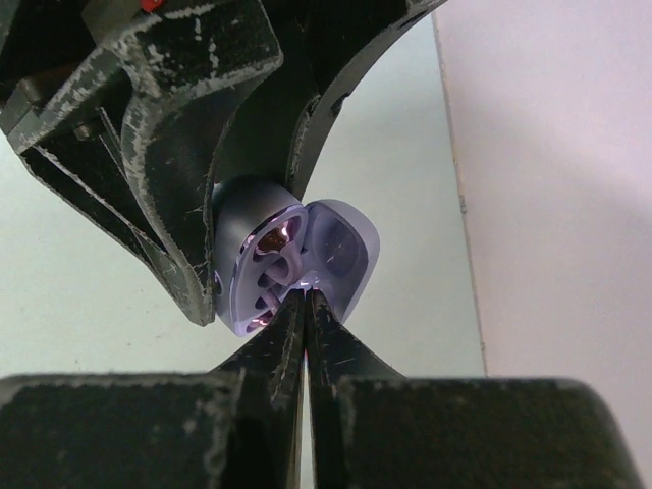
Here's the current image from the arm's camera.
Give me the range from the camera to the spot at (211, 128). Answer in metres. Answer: Approximately 0.078 metres.
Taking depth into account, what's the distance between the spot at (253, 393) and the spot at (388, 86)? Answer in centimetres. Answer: I'd say 62.4 centimetres.
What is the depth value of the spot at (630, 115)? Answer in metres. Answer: Looks like 0.537 metres.
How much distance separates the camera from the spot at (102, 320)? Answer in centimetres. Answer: I'd estimate 39.6 centimetres.
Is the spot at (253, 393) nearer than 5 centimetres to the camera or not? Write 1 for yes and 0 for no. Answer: 1
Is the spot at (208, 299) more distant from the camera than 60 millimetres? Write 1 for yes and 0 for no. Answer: 1
